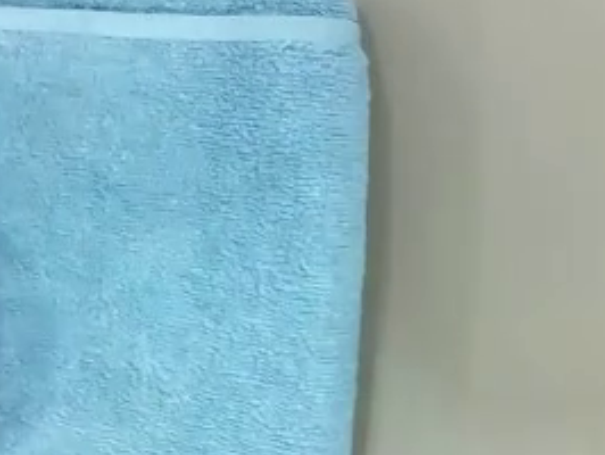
I'm checking: the spot at pixel (449, 230) further than 63 centimetres from the camera? Answer yes or no. no
How far off is the spot at pixel (528, 146) from whoever took this picture? roughly 24.9 centimetres
Find the distance between the spot at pixel (219, 390) and the camera. roughly 26.3 centimetres
Depth to the spot at pixel (396, 280), please. roughly 26.3 centimetres
I need the actual distance from the spot at pixel (42, 108) to the spot at pixel (219, 390), not the on-screen one. roughly 11.0 centimetres
